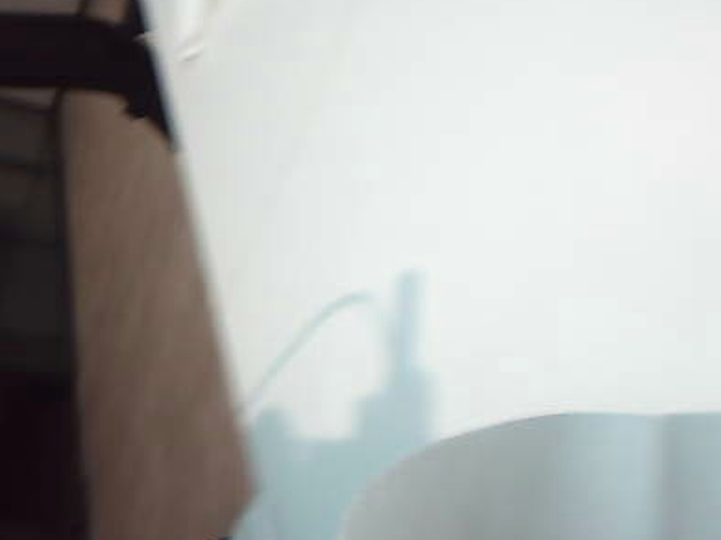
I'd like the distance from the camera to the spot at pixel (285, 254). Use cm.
41.2 cm
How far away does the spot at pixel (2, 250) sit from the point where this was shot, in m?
4.141 m
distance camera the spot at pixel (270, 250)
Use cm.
42.8 cm
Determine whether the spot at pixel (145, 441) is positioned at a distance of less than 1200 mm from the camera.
No
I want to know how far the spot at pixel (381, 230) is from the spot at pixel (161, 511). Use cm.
239.2 cm
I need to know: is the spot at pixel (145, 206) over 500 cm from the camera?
No
